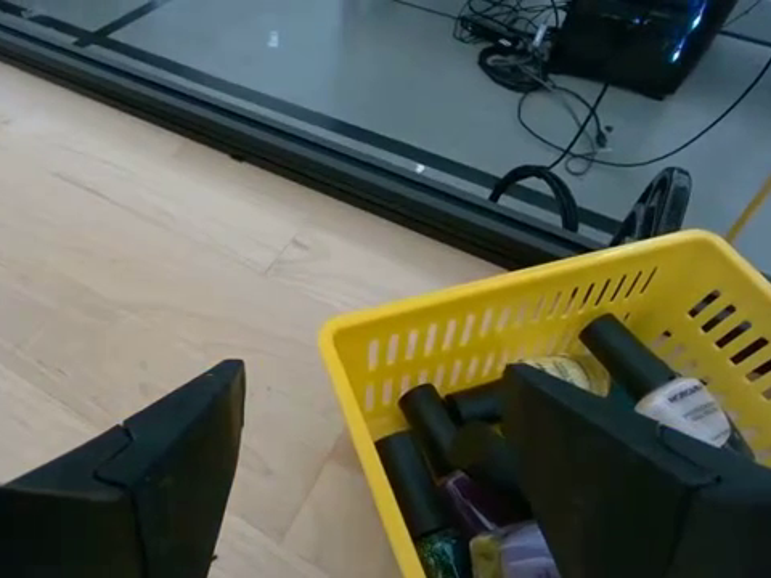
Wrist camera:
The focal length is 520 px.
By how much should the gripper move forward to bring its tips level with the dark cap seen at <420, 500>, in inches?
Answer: Approximately 1.2 inches.
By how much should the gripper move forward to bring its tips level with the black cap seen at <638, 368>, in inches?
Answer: Approximately 2.5 inches.
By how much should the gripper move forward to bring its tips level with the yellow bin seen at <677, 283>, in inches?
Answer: Approximately 3.5 inches.
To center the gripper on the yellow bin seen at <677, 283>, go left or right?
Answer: Right.
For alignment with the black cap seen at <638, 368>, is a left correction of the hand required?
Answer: No.
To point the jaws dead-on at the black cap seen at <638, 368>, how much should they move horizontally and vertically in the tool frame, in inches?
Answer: Right by 4.0 inches, then down by 1.3 inches.
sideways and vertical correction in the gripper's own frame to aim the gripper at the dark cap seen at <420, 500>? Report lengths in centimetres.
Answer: Right by 2.1 centimetres, then down by 6.0 centimetres.
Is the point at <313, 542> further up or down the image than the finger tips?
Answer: Down.
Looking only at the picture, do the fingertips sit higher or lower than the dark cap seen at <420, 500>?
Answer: Higher.
